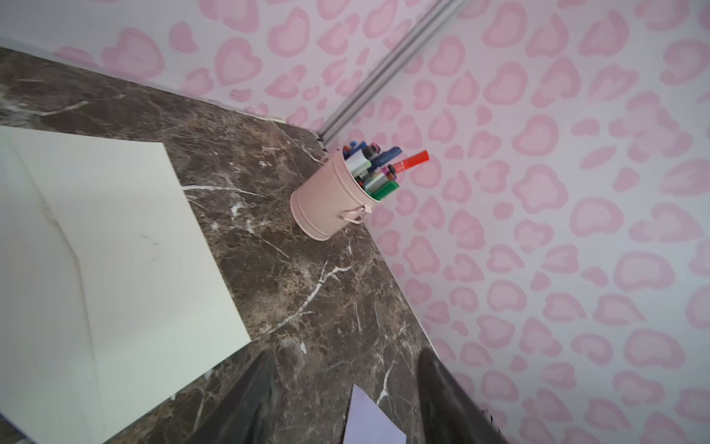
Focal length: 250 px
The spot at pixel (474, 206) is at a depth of 535 millimeters.
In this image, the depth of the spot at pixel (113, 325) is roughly 176 millimeters.
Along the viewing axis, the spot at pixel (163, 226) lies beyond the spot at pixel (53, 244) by 61 millimeters.
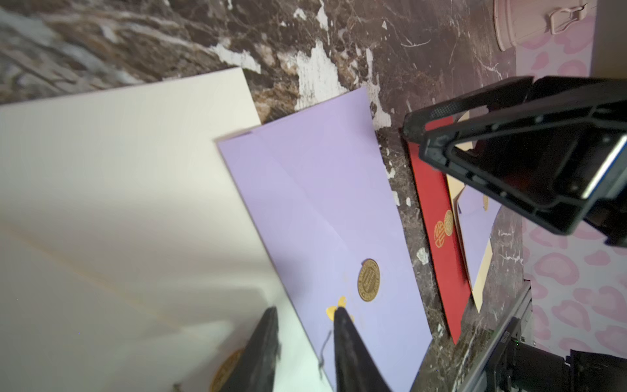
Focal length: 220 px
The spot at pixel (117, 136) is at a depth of 71 millimeters.
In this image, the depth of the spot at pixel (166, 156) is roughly 80 millimeters.
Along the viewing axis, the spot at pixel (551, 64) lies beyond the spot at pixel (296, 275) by 416 millimeters.
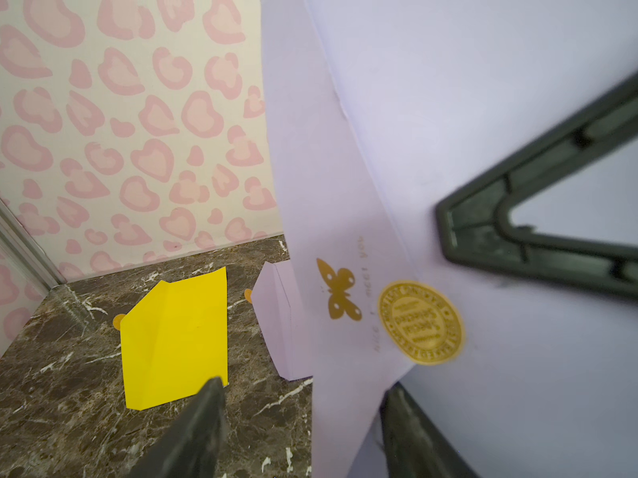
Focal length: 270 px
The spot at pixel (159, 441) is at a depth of 61 millimeters.
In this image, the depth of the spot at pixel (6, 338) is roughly 442 millimeters.
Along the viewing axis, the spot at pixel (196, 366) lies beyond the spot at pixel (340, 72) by 277 millimeters.
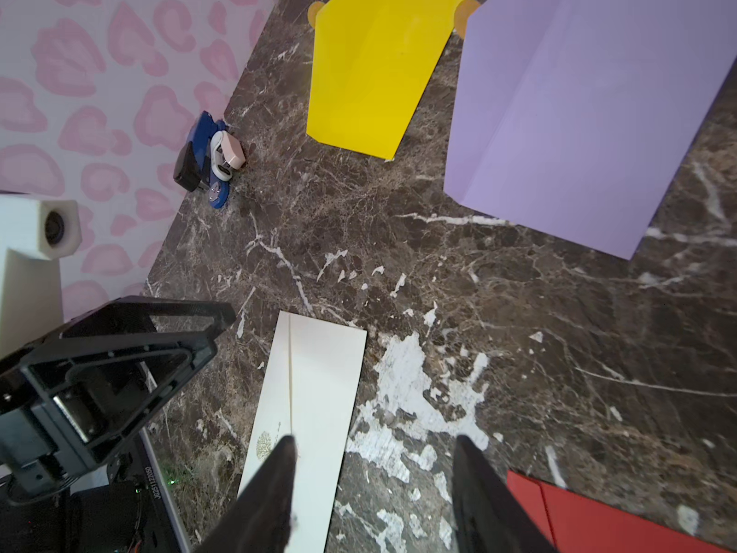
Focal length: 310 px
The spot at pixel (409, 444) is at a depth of 218 millimeters.
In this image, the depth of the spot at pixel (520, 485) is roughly 176 millimeters.
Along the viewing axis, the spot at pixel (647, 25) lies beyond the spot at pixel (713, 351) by 48 millimeters.
